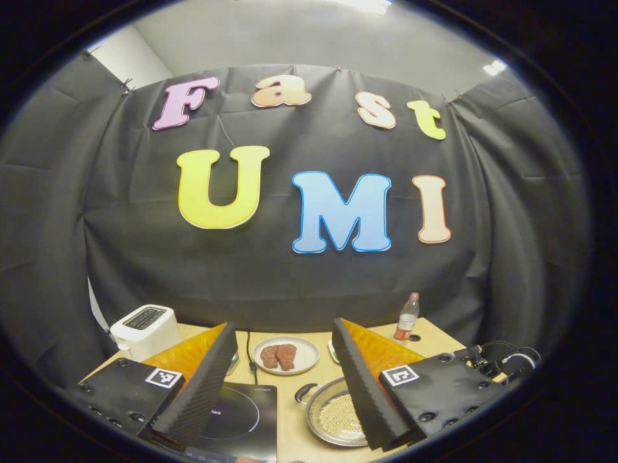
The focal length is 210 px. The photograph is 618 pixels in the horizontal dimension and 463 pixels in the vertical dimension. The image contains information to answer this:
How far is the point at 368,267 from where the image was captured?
0.745 m

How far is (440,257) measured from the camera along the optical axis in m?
0.789

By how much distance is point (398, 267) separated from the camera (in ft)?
2.489

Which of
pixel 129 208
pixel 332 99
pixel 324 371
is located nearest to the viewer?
pixel 324 371

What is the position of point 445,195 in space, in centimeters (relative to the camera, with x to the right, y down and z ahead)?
(63.6, -18.4, 78.1)

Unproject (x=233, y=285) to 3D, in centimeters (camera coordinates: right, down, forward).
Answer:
(-26.9, 22.5, 68.3)

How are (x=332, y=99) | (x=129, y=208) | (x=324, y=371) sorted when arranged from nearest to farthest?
(x=324, y=371), (x=129, y=208), (x=332, y=99)

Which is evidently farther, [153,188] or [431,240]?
[431,240]

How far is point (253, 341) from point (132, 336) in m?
0.438

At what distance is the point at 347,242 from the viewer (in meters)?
0.730

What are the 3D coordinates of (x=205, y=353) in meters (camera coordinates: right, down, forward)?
(-0.057, 0.081, 0.088)

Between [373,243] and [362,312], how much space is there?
321mm

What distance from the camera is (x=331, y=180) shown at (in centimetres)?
71.7

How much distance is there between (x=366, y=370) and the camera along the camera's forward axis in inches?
3.07

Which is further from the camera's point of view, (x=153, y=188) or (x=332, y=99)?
(x=332, y=99)

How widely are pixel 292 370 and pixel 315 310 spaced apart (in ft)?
0.948

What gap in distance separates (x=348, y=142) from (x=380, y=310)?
77.5 cm

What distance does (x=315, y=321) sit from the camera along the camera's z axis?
73.7 centimetres

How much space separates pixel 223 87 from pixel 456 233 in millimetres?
1315

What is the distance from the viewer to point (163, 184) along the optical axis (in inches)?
24.07

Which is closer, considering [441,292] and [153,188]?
[153,188]

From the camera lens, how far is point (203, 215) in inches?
25.44

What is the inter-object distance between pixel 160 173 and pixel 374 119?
3.016 feet
